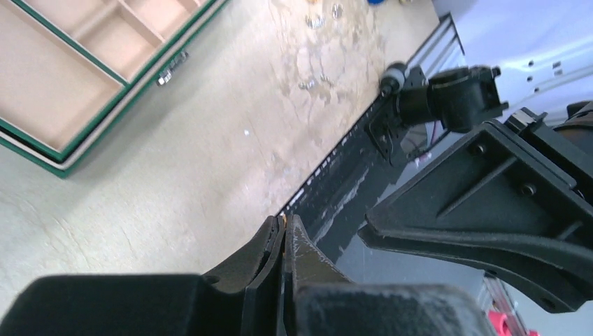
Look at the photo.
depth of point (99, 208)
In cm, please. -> 25.1 centimeters
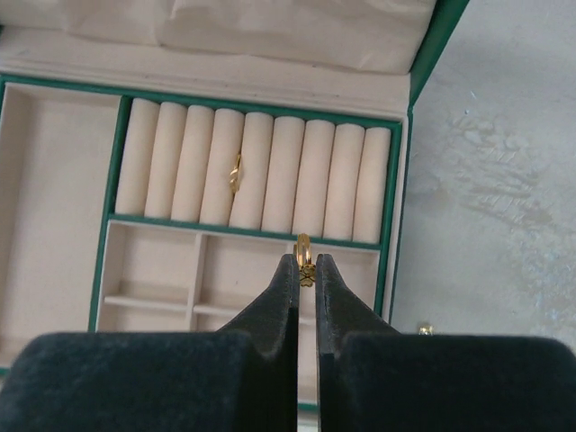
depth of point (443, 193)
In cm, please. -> 25.8 centimeters
